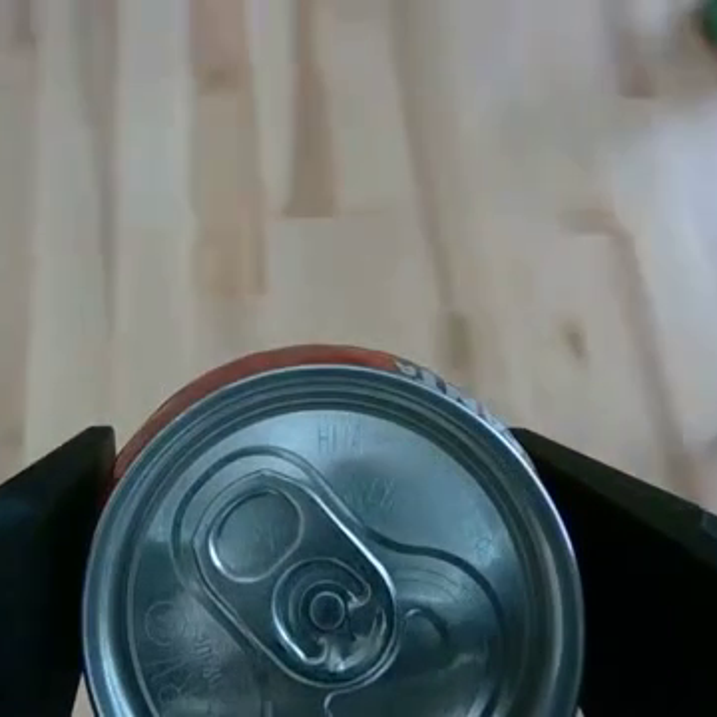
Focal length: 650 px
Is the separation between the red can located at <329, 548> and the tool tip below 60 mm? Return a boolean.

True

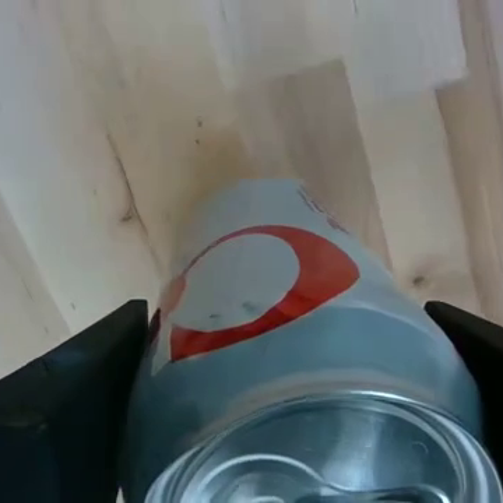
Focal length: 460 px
Is the separation between the silver can located at <296, 351> and the tool tip below 20 mm? Return a boolean.

False

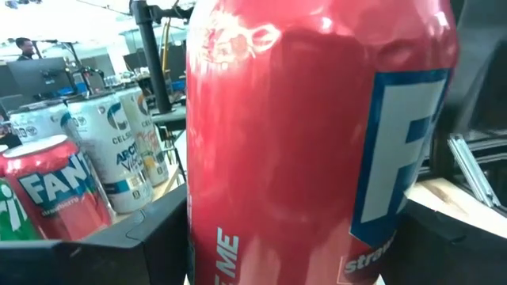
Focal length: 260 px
Is the separation between the red Fanta can located at <317, 134> and the tool tip below 140 mm? Return a boolean.

True

